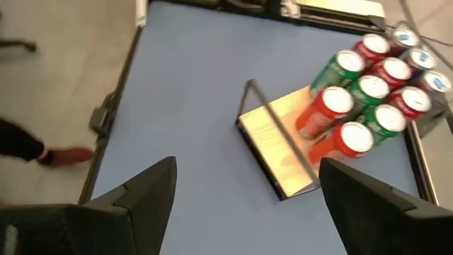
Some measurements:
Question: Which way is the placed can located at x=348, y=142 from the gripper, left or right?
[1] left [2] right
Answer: 2

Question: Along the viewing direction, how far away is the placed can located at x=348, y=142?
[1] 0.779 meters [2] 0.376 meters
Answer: 2

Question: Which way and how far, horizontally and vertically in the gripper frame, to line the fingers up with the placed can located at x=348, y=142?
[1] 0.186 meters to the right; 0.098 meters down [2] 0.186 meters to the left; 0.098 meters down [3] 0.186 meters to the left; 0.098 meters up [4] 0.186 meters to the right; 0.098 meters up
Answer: 1

